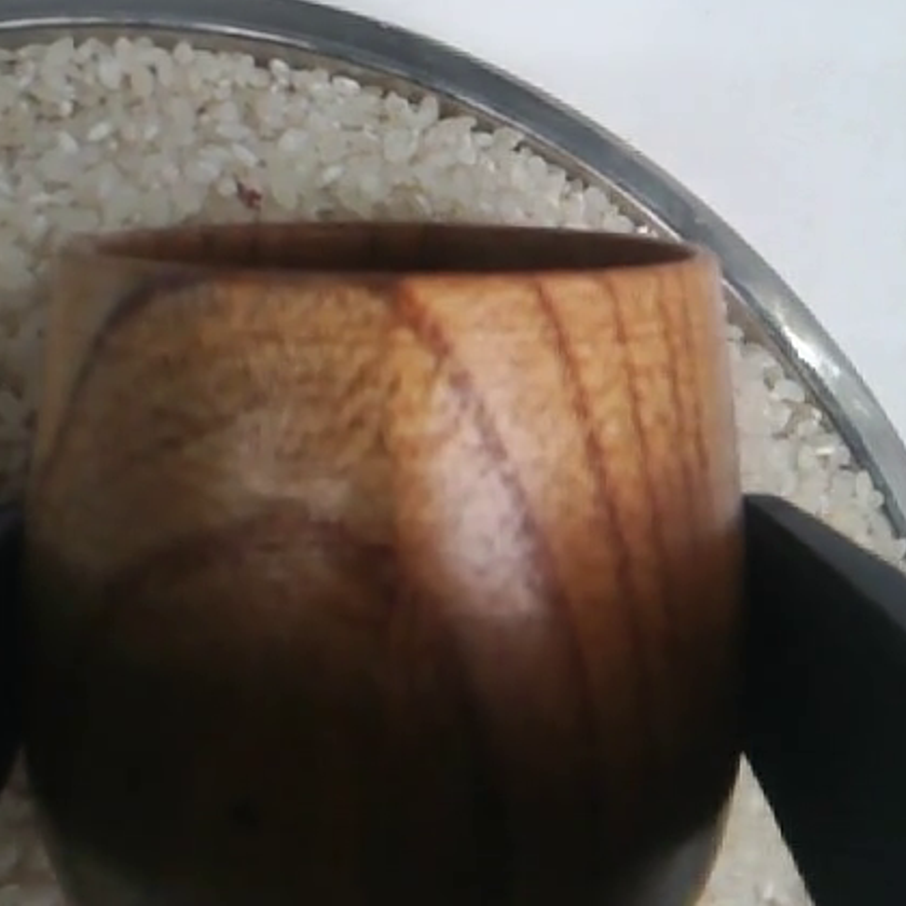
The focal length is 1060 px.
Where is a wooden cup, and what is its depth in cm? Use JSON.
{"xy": [391, 561], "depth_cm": 7.7}
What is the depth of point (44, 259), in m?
0.139
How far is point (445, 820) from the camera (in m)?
0.079
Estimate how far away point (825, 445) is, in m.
0.156
